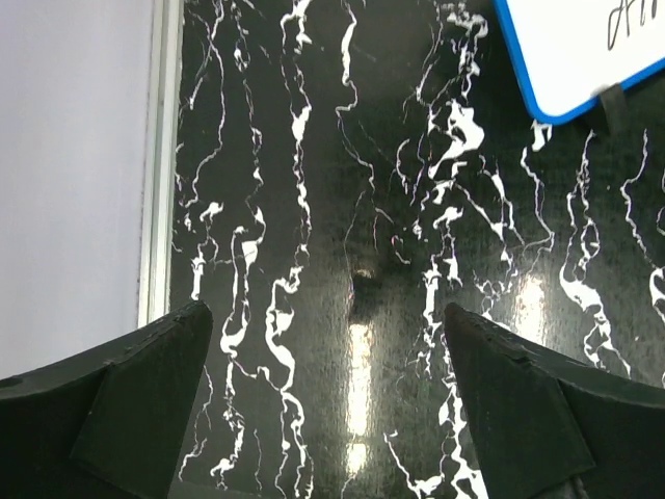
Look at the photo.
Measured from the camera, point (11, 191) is 10.7 inches away.
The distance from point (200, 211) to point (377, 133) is 6.3 inches.
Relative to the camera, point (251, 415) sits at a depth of 12.8 inches.
